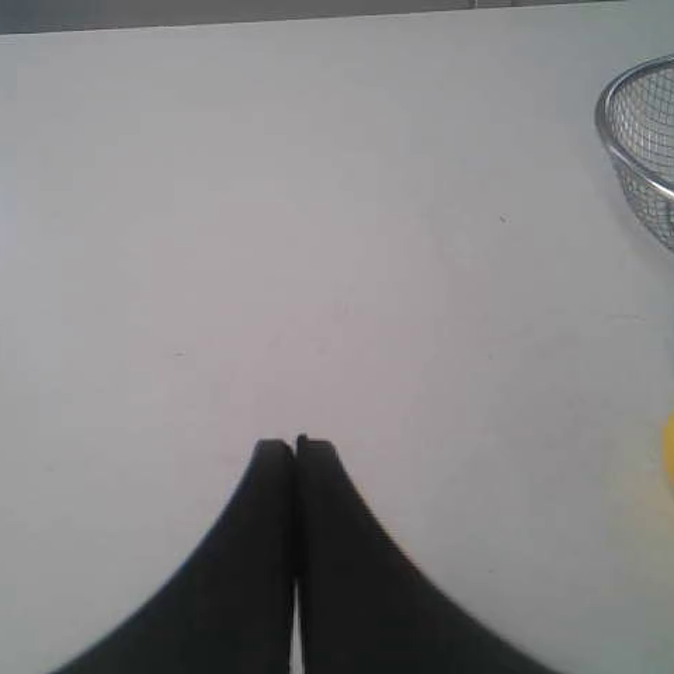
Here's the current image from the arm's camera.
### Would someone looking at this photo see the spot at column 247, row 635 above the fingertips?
no

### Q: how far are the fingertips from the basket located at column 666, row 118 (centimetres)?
39.5 centimetres

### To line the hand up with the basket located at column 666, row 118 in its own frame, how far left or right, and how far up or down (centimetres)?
right: 22.4 centimetres and up: 3.1 centimetres

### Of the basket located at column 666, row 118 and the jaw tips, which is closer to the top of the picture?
the basket located at column 666, row 118

